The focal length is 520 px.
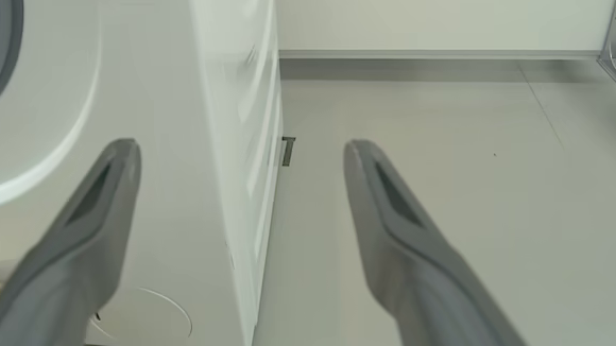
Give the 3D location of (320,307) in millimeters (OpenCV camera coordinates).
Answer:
(12, 161, 643)

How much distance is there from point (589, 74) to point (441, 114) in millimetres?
322

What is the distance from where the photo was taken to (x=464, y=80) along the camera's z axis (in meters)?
1.074

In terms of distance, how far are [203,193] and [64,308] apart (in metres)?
0.347

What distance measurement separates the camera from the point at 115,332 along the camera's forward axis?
21.20 inches

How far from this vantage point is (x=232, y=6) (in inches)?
17.23

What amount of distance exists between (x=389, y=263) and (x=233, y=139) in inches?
14.25

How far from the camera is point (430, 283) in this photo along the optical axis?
8.3 cm

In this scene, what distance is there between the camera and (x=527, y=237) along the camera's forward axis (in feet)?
2.397

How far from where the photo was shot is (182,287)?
487 mm

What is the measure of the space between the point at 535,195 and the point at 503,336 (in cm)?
77.6

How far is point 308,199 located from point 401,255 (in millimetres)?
711

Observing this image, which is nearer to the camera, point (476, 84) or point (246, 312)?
point (246, 312)

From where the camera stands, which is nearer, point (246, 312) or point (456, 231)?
point (246, 312)

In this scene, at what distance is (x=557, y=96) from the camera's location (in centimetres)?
101.2

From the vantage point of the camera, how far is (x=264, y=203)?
2.172 feet

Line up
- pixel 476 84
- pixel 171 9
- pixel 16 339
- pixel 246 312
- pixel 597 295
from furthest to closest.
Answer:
1. pixel 476 84
2. pixel 597 295
3. pixel 246 312
4. pixel 171 9
5. pixel 16 339

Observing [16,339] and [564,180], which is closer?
[16,339]

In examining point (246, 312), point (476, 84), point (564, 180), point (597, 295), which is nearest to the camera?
point (246, 312)

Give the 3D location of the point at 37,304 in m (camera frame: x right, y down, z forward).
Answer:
(-0.037, 0.018, 0.068)

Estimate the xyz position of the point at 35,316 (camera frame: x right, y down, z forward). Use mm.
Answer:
(-37, 20, 66)

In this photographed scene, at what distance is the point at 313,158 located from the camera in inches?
34.58
